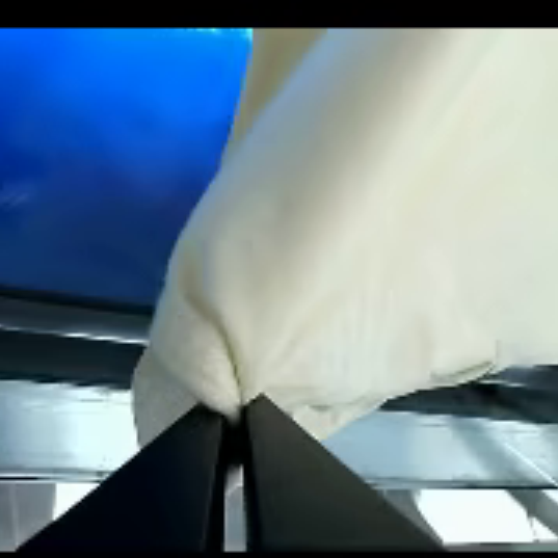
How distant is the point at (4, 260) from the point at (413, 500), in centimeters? About 24.4 cm
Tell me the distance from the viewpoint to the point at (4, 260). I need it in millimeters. About 269 mm
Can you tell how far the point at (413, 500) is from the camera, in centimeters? About 39.3 cm
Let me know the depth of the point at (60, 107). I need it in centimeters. About 26.0 cm
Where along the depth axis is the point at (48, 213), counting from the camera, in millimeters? About 271 mm
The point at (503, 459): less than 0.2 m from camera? No
